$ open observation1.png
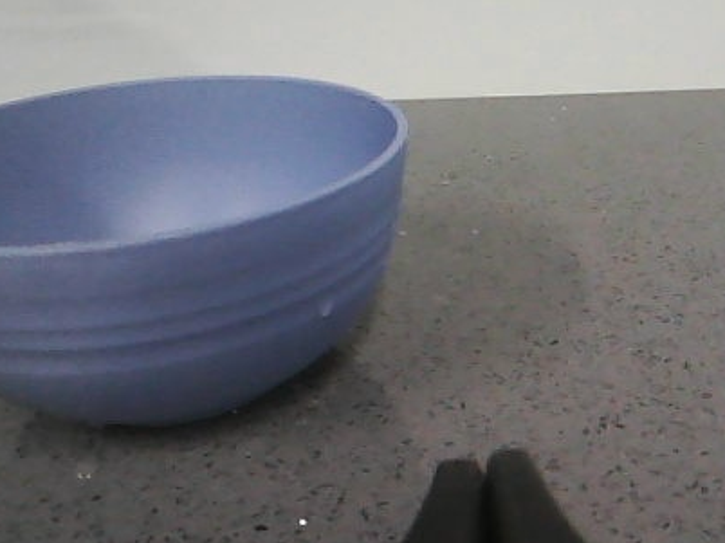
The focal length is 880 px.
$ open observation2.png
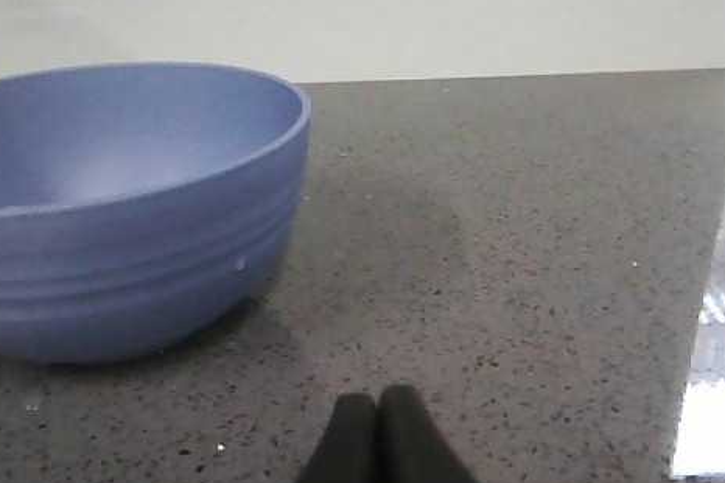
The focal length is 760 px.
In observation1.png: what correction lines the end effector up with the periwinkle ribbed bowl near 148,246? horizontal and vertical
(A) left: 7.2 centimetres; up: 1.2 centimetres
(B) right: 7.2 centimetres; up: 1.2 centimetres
A
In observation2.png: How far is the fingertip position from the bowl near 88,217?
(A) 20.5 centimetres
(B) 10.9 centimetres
B
